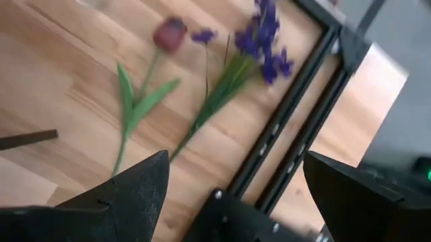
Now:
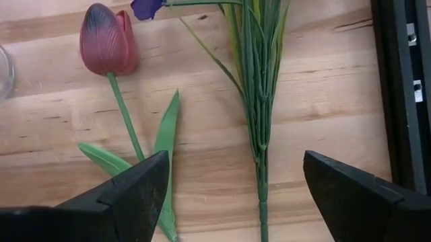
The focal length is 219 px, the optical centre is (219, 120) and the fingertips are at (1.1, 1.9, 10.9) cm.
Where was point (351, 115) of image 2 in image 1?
[237, 142]
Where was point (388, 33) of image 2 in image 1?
[270, 123]
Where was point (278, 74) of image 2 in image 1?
[225, 105]
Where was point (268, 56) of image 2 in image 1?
[226, 95]
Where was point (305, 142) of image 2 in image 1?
[214, 139]
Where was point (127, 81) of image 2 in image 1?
[164, 55]
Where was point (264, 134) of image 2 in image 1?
[201, 122]
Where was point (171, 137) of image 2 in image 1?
[162, 94]
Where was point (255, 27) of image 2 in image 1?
[231, 82]
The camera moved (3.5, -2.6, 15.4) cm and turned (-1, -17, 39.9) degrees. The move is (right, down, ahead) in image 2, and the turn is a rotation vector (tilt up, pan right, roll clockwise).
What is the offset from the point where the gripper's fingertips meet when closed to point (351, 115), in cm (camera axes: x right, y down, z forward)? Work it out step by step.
Same point in image 1: (237, 142)
Lens distortion: small
Corrected for the turn = (237, 142) rotated by (1, 17, -39.9) degrees = (310, 99)
Parallax in x = 310 - 351 = -41 px
Pixels from centre = 310 - 219 = 91 px
Depth = (focal length * move right - pixels from centre * move ahead) / parallax = (219 * 3.5 - 91 * 15.4) / (-41) = (766.5 - 1401.4) / (-41) = -634.9 / (-41) = 15.5 cm
Right of the camera = (x - centre x) * depth / focal length = (351 - 219) * 15.5 / 219 = 9.3 cm
Down from the camera = (y - centre y) * depth / focal length = (115 - 120) * 15.5 / 219 = -0.4 cm
From the fingertips = (right, down, depth) - fingertips = (9.3, -0.4, 15.5) - (1.1, 1.9, 10.9) = (8.2, -2.3, 4.6) cm
Would the fingertips close on that exact spot? no
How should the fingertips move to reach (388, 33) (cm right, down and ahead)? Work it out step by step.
Same point in image 1: (270, 123)
Lens distortion: small
Corrected for the turn = (270, 123) rotated by (1, 17, -39.9) degrees = (327, 59)
Parallax in x = 327 - 388 = -61 px
Pixels from centre = 327 - 219 = 108 px
Depth = (focal length * move right - pixels from centre * move ahead) / parallax = (219 * 3.5 - 108 * 15.4) / (-61) = (766.5 - 1663.2) / (-61) = -896.7 / (-61) = 14.7 cm
Right of the camera ~ 11.5 cm
Down from the camera ~ -5.9 cm
From the fingertips = (right, down, depth) - fingertips = (11.5, -5.9, 14.7) - (1.1, 1.9, 10.9) = (10.4, -7.8, 3.8) cm
Would the fingertips close on that exact spot? no
